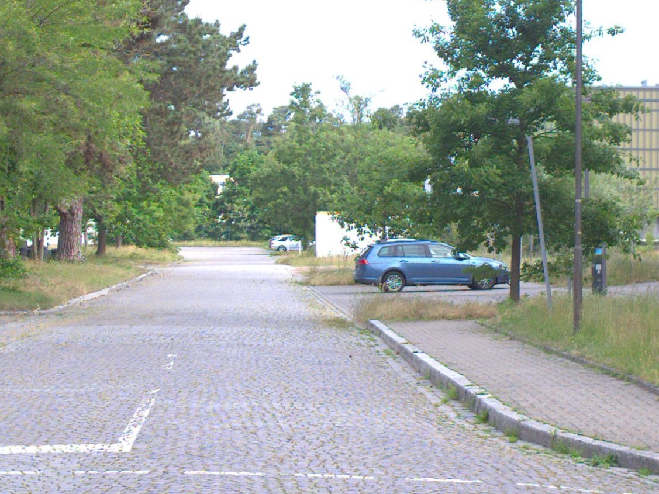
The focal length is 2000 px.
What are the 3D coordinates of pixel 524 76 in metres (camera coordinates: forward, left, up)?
(38.53, -3.74, 3.25)

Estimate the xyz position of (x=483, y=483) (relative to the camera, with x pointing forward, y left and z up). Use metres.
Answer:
(13.12, -1.01, -1.53)

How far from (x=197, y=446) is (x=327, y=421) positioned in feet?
8.42

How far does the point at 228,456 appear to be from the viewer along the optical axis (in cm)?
1393

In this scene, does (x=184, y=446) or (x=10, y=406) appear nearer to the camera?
(x=184, y=446)

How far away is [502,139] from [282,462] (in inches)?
854

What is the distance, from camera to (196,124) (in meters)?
70.9

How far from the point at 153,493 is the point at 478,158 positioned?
920 inches

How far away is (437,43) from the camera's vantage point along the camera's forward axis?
3816cm

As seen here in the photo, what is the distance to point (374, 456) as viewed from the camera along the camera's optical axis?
14.3 m

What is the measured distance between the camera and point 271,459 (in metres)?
13.7

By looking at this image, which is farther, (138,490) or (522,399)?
(522,399)

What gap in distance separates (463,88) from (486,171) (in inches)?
76.0

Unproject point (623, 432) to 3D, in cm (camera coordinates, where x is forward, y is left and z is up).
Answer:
(1584, -231, -145)

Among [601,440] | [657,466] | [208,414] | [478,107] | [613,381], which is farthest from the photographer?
[478,107]

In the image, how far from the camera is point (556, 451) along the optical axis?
1565 centimetres

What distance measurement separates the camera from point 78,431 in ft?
51.0

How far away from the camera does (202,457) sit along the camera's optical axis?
13882mm

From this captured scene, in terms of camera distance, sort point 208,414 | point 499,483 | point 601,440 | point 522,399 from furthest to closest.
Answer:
point 522,399
point 208,414
point 601,440
point 499,483

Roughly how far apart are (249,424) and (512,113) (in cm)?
2065

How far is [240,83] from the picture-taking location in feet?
252

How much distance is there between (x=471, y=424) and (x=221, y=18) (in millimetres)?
55749
